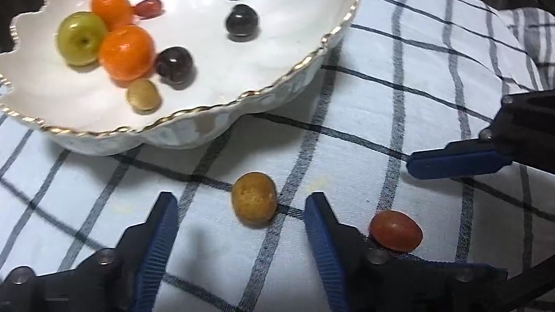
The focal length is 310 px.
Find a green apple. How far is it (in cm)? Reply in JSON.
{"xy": [80, 38], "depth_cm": 21.7}
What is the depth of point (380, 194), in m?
0.156
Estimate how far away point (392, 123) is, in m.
0.184
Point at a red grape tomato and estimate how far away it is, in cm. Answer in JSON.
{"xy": [395, 230], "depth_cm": 12.8}
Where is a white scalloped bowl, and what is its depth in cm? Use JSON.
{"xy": [294, 77], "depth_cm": 13.4}
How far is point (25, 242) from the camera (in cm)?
15.2
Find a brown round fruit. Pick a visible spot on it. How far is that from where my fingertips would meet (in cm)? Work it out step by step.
Where the fingertips would meet: pixel (240, 201), depth ≈ 13.1 cm
Brown round fruit: pixel (253, 198), depth ≈ 14.3 cm
Ahead = object depth − fingertip depth = 14.3 − 13.1 = 1.2 cm
Right of the fingertips ≈ 0.6 cm
Down from the fingertips ≈ 0.2 cm
Distance = √(ahead² + right² + down²) = √(1.2² + 0.6² + 0.2²) = 1.4 cm
